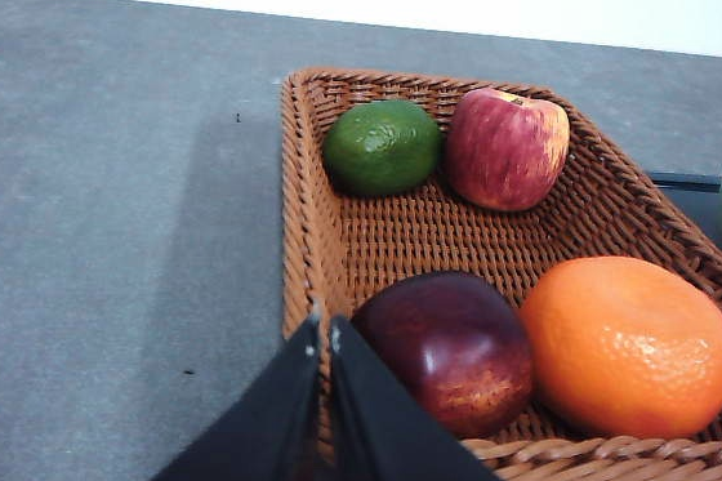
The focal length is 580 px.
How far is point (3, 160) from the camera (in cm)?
37.5
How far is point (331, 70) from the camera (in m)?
0.40
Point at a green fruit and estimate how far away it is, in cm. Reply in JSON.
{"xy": [383, 143], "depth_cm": 33.4}
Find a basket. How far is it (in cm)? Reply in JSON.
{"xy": [348, 245], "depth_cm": 32.3}
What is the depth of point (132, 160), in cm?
39.3
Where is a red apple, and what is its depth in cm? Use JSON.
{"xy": [507, 143], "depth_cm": 33.0}
